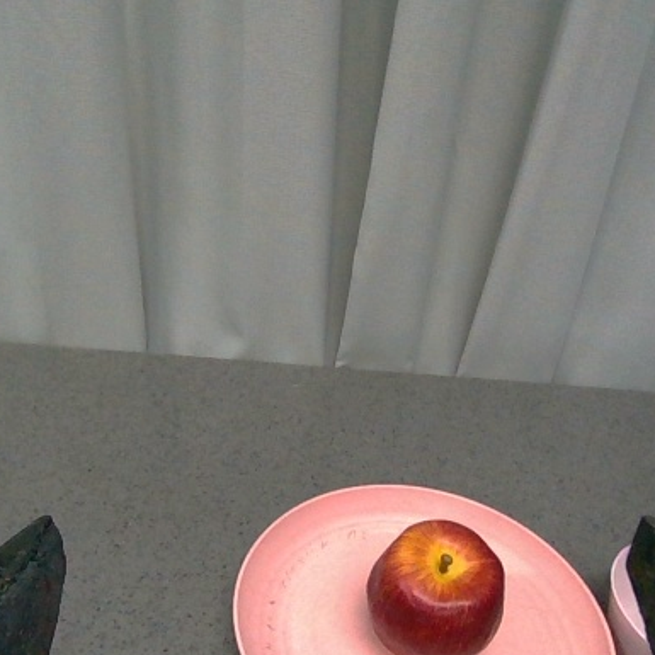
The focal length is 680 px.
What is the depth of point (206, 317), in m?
0.70
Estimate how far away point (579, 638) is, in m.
0.42
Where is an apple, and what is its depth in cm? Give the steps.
Position in the image: (438, 579)
Edges: (387, 647), (488, 546)
Apparent size = √((488 − 387)² + (647 − 546)²) = 143 px
True size ≈ 8.1 cm
Depth = focal length × true size / apparent size = 680 × 8.1 / 143 = 38.5 cm
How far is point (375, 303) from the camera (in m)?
0.67
